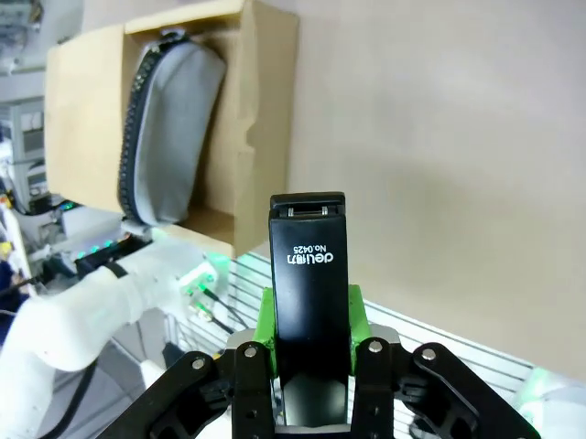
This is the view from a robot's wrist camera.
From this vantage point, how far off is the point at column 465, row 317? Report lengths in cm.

around 30.3 centimetres

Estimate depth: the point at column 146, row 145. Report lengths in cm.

around 29.2 centimetres

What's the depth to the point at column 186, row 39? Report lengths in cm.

around 28.9 centimetres

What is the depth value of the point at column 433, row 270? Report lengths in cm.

around 30.8 centimetres

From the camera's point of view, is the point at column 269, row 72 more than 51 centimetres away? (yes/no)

no

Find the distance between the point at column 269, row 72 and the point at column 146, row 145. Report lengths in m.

around 0.135 metres

